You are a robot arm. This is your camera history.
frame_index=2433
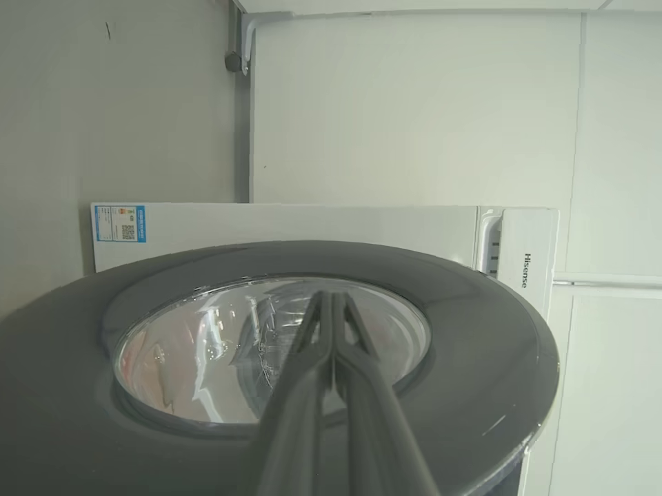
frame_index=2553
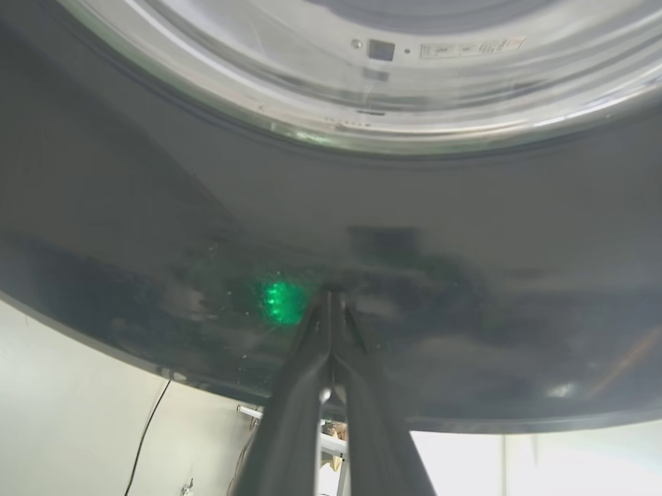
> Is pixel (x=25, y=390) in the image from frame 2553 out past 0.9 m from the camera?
No
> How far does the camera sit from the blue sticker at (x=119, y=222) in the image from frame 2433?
The range from the camera to the blue sticker at (x=119, y=222) in the image from frame 2433 is 0.598 m.
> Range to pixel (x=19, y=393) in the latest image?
Looking through the camera, pixel (x=19, y=393) in the latest image is about 0.572 m away.
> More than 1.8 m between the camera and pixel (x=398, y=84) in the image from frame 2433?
No
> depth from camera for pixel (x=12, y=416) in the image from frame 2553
From the lens, pixel (x=12, y=416) in the image from frame 2553 is about 0.563 m away.
